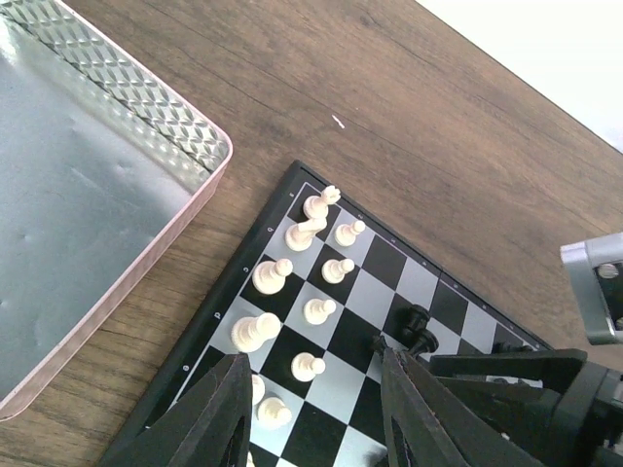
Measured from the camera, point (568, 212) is 17.5 in away.
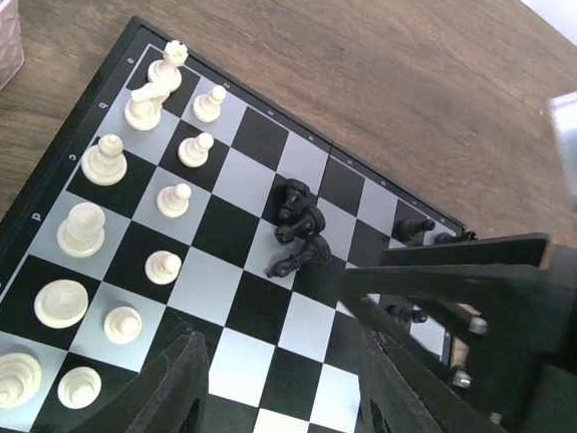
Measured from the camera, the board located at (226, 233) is 8.4 in away.
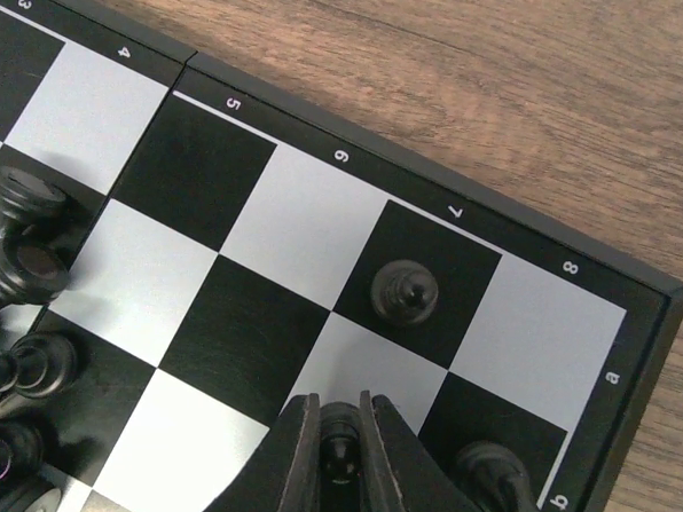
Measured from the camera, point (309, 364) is 4.2 in away.
